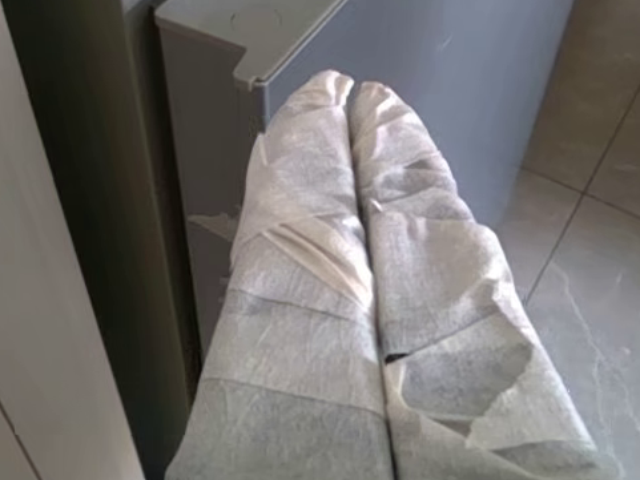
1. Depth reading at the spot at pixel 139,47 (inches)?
13.6 inches
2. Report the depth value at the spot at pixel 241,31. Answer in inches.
12.8 inches
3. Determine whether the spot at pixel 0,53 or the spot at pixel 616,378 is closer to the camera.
The spot at pixel 0,53
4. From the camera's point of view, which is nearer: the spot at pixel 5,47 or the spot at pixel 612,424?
The spot at pixel 5,47
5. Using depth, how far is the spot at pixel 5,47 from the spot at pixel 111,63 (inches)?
2.0 inches
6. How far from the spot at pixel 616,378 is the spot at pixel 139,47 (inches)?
38.8 inches
